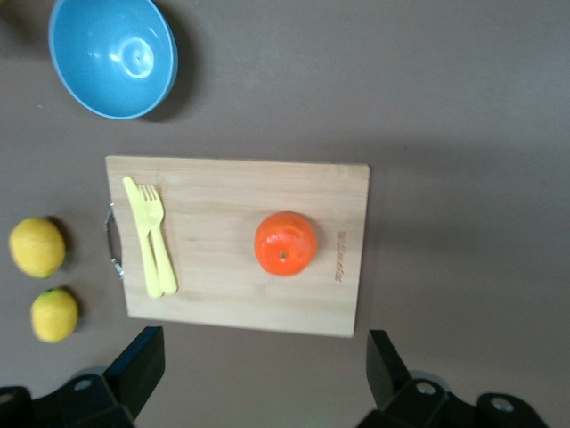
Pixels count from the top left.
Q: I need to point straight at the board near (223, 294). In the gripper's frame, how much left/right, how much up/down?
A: left by 79 millimetres, down by 73 millimetres
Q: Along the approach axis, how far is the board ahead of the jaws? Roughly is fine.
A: 312 millimetres
